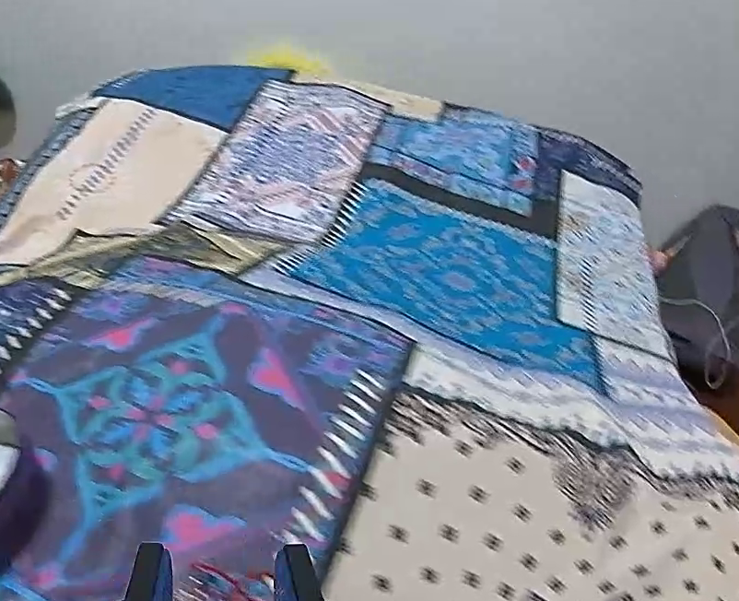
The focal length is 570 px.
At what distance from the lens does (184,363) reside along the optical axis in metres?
0.276

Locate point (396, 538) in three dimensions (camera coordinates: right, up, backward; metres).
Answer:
(0.015, -0.098, -0.225)

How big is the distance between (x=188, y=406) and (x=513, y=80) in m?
1.316

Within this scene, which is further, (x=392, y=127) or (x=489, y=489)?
(x=392, y=127)

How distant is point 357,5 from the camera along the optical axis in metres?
1.277

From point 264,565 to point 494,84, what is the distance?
1.360m

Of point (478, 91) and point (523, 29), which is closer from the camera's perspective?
point (523, 29)

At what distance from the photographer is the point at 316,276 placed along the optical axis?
0.427 metres

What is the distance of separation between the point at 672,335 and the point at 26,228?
1272mm

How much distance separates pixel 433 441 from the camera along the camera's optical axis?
0.256 m

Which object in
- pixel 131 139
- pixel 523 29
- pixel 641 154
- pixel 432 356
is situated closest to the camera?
pixel 432 356

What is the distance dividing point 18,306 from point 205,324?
0.131 m

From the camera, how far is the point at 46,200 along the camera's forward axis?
21.20 inches

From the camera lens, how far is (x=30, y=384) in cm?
26.4

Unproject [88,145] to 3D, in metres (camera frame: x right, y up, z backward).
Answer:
(-0.315, 0.199, -0.602)

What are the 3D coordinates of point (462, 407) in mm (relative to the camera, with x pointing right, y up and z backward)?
(48, -52, -282)

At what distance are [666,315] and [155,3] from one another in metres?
1.464

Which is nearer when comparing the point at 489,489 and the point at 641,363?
the point at 489,489

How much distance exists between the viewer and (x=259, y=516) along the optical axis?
22.2 cm

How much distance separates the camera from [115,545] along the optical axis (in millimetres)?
202

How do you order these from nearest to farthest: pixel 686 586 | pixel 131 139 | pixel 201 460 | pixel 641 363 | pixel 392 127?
pixel 686 586 → pixel 201 460 → pixel 641 363 → pixel 131 139 → pixel 392 127

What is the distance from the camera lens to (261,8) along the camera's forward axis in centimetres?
130.5

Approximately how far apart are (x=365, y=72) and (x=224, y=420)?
1.295 meters
